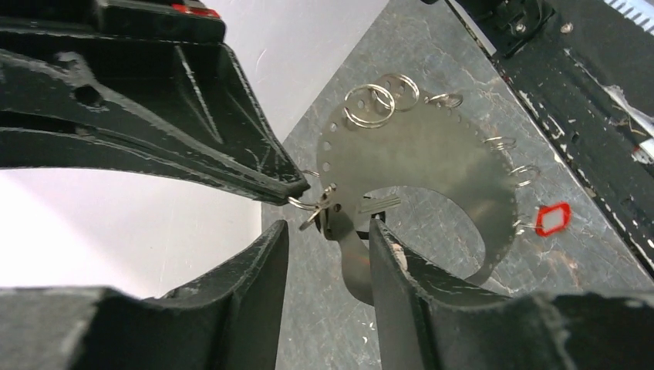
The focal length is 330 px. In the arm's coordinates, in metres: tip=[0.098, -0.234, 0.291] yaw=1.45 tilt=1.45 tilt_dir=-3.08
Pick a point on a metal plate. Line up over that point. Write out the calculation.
Metal plate: at (426, 152)
Going straight down, the gripper lands at: (334, 229)
Offset right in the picture ≈ 0.034 m
Offset up in the picture ≈ 0.033 m
Picture right, in the arm's axes = (cos(yaw), sin(yaw)) = (cos(1.45), sin(1.45)) = (0.121, 0.993)
Picture up, in the arm's axes = (-sin(yaw), cos(yaw)) = (-0.993, 0.121)
Move = offset right × picture right + offset up × picture up = 0.034 × (0.121, 0.993) + 0.033 × (-0.993, 0.121) = (-0.029, 0.038) m
Goal = tip + move = (0.098, -0.234) + (-0.029, 0.038) = (0.069, -0.196) m
Distance to move = √((-0.029)² + 0.038²) = 0.048 m
Lined up before moving (within 0.02 m)? 0.048 ≥ 0.02, so no
